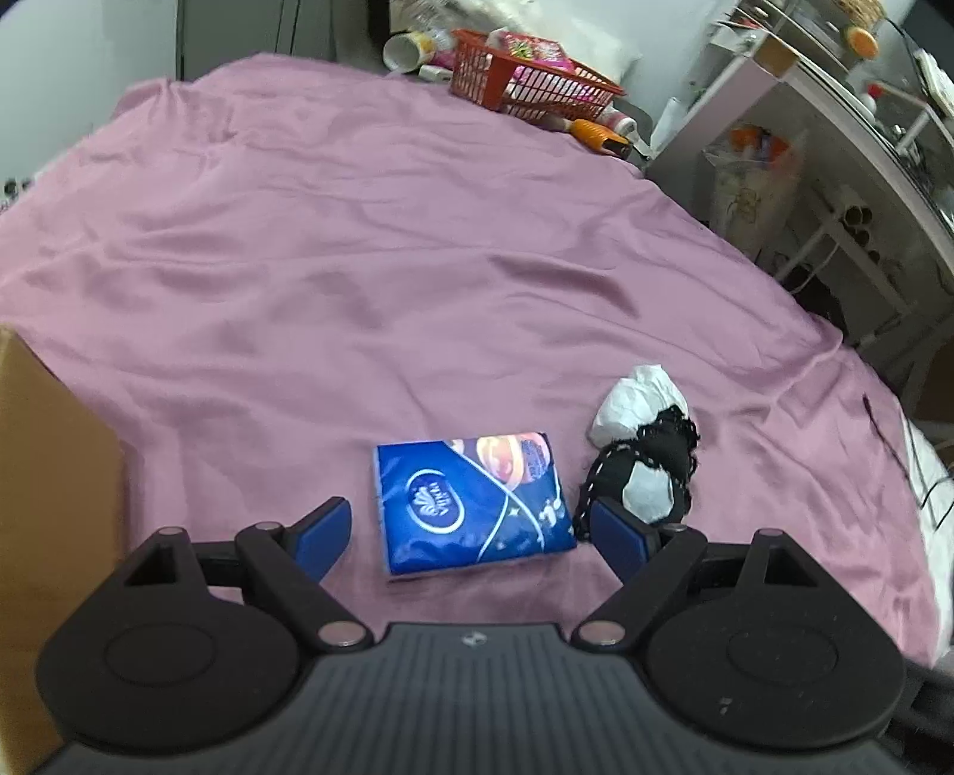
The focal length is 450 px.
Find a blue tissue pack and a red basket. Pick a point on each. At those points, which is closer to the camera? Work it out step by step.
Blue tissue pack: at (458, 501), depth ≈ 15.8 cm
Red basket: at (541, 90), depth ≈ 40.9 cm
Depths: 15.8 < 40.9
Answer: blue tissue pack
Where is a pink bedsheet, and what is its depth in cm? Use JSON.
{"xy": [290, 267], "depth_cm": 21.5}
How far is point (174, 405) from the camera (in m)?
0.167
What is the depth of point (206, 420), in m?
0.169
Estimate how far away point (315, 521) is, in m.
0.114
